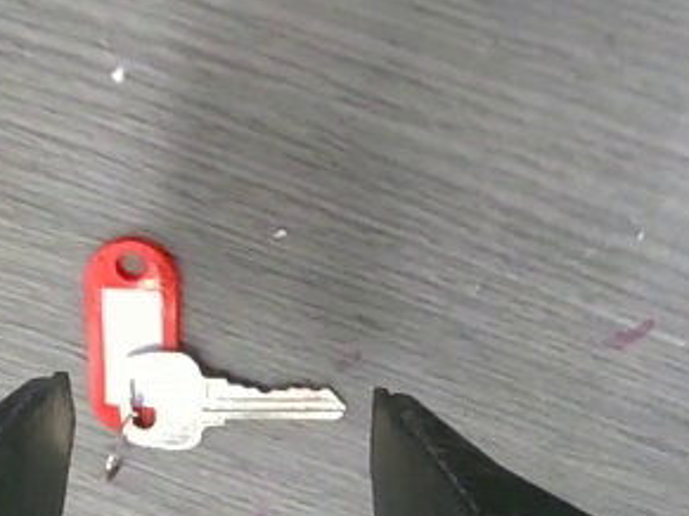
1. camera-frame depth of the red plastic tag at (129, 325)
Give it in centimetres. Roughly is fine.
21 centimetres.
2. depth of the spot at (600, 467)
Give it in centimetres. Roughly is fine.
22 centimetres.
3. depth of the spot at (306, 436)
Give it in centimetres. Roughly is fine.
22 centimetres.
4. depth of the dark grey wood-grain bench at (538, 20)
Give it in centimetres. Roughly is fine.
19 centimetres.
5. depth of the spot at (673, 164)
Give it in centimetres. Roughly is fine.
20 centimetres.
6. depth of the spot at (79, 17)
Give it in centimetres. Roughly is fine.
20 centimetres.
